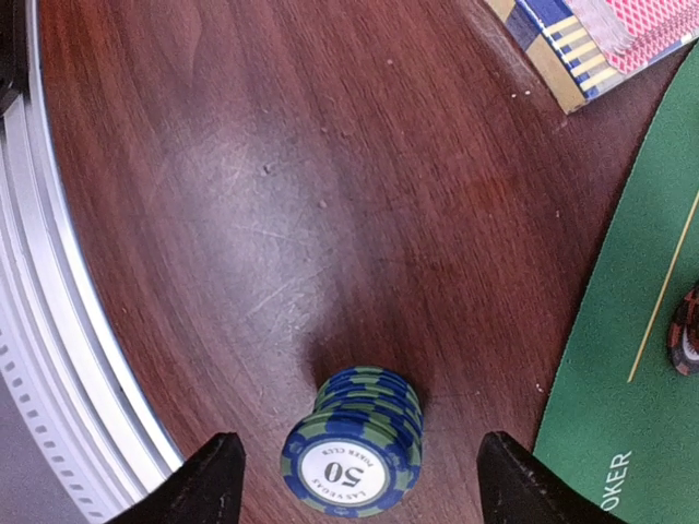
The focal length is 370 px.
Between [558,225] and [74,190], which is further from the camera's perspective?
[74,190]

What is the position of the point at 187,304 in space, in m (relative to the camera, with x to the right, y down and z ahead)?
(-0.066, 0.018, 0.135)

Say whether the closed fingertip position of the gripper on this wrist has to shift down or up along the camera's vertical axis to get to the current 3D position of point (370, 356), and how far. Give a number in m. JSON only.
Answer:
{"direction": "up", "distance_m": 0.020}

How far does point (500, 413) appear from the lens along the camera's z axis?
126 mm

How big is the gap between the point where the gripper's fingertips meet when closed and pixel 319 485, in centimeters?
2.0

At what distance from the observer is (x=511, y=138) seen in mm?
114

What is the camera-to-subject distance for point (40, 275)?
0.473 ft

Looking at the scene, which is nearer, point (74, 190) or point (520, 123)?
point (520, 123)

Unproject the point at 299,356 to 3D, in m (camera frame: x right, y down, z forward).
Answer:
(-0.020, 0.036, 0.132)

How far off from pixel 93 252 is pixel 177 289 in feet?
0.166

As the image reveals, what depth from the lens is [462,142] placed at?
116 mm

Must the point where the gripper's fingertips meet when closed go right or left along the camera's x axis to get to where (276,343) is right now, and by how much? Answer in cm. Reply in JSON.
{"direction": "left", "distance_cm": 3.0}

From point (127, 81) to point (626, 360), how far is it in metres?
0.238

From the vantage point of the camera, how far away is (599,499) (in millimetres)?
123

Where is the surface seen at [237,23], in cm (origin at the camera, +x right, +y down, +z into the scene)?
(-4.6, -9.2, 12.0)

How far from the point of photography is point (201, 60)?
0.123m

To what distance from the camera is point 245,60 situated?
0.398 ft

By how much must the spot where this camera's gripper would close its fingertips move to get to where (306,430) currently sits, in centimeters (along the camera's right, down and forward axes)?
(-1.6, -0.5, 0.7)

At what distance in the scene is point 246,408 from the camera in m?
0.138

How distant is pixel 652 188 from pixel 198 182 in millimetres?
172

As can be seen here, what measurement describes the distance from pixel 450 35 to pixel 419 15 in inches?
0.53

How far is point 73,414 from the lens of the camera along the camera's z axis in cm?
15.1

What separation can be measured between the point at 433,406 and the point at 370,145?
0.096 m

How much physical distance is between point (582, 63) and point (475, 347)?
0.102 meters

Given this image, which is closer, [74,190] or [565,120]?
[565,120]
